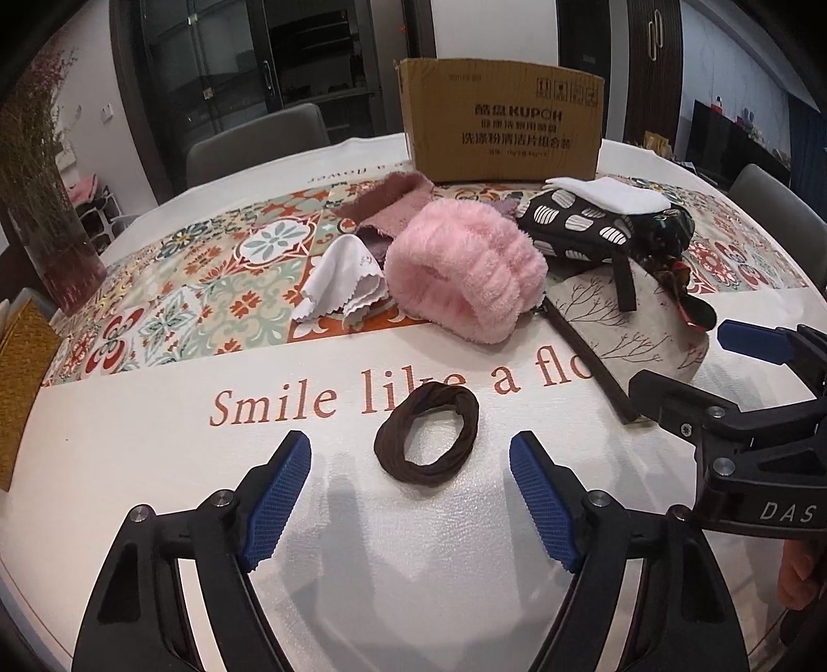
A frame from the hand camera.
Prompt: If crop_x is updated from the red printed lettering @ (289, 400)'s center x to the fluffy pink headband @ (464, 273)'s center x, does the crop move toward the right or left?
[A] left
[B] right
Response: [B]

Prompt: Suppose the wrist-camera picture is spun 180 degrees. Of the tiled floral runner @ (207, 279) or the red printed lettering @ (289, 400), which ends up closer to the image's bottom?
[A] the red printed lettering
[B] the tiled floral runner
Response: [B]

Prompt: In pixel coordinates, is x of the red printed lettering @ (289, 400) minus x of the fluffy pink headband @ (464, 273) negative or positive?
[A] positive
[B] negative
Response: [B]

